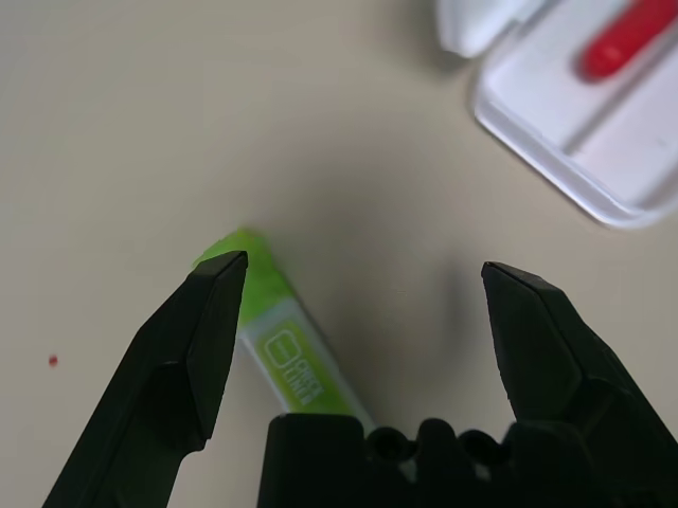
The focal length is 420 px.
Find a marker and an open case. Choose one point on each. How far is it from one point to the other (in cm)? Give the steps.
Marker: at (624, 41), depth ≈ 14.8 cm
Open case: at (561, 147), depth ≈ 15.7 cm
Gap across the image ≈ 4.0 cm
Depth gap = 15.7 − 14.8 = 0.9 cm
Total distance = √(gap across the image² + depth gap²) = √(4.0² + 0.9²) = 4.1 cm
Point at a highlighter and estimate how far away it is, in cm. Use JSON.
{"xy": [284, 340], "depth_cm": 15.9}
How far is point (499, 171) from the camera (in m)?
0.161
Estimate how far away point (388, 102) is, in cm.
17.1
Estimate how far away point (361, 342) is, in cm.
16.2
